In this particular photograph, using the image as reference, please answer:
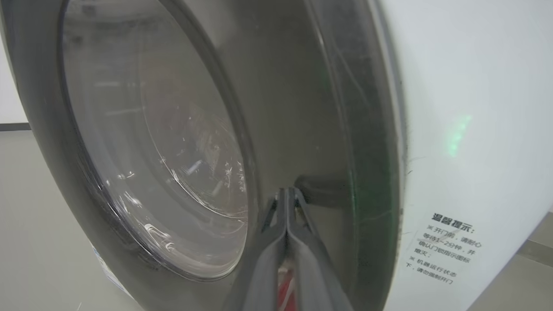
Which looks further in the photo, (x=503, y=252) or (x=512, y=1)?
(x=503, y=252)

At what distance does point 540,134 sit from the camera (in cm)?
11.6

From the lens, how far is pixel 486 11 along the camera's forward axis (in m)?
0.122

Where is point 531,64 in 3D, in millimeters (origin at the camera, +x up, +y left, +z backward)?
(44, -122, -112)

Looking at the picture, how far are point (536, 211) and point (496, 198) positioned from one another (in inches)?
0.78

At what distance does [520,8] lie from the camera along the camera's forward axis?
0.351ft

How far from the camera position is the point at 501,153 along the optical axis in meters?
0.135

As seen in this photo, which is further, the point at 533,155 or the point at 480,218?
the point at 480,218

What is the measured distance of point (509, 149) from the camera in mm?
131

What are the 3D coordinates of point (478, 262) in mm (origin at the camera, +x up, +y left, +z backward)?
(-73, -138, -152)

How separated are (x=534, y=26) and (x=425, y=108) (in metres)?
0.061

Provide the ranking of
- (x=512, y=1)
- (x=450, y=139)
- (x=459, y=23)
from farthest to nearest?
(x=450, y=139)
(x=459, y=23)
(x=512, y=1)

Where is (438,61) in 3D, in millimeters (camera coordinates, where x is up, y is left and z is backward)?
(56, -97, -146)

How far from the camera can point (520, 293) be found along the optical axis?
5.57 inches

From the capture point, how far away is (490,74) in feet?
0.426

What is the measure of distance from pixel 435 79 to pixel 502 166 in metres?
0.065

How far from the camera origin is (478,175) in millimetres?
147

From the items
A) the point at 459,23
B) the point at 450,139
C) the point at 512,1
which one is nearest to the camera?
the point at 512,1

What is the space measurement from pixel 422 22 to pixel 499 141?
8.2 cm

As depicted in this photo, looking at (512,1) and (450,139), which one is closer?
(512,1)

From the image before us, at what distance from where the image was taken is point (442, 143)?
0.516ft

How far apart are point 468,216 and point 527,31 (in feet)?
0.356

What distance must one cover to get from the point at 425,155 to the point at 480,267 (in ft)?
0.279
